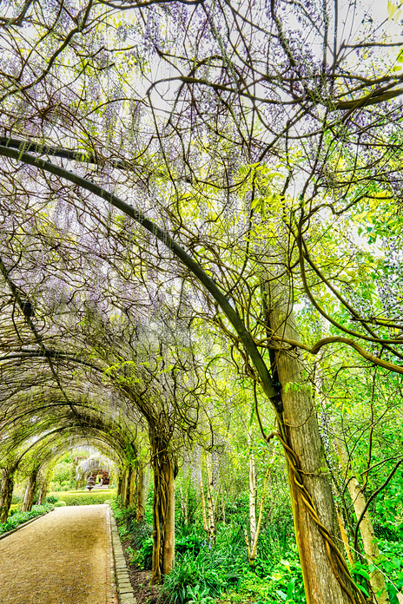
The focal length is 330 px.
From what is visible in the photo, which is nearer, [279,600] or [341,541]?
[341,541]

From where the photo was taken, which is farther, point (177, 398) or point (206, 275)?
point (177, 398)

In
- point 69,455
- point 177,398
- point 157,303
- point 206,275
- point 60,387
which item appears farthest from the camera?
point 69,455

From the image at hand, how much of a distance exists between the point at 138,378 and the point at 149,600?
3191 millimetres

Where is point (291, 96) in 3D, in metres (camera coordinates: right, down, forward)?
(0.40, -0.92, 1.51)

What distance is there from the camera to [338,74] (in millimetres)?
1397

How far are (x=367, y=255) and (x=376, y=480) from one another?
1824mm

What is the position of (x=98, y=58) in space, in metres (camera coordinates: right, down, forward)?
(-0.57, -1.35, 1.86)

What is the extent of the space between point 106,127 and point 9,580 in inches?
295

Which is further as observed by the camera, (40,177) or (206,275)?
(40,177)

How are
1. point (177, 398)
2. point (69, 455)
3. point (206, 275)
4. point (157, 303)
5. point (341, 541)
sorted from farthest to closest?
point (69, 455) → point (177, 398) → point (157, 303) → point (206, 275) → point (341, 541)

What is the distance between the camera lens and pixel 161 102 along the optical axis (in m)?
1.86

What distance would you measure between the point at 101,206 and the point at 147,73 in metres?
1.23

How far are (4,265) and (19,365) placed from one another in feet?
11.3

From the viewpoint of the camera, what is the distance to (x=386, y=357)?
73.3 inches

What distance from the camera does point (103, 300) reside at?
158 inches

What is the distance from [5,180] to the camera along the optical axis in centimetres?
261

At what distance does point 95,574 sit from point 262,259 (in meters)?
6.85

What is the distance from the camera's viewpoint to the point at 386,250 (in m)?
2.01

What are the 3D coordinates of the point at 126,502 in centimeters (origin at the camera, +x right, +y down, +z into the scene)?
(-282, 752, 1228)

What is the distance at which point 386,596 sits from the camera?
1.74 meters

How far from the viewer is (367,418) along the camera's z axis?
256 centimetres

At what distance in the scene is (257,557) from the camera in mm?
5873
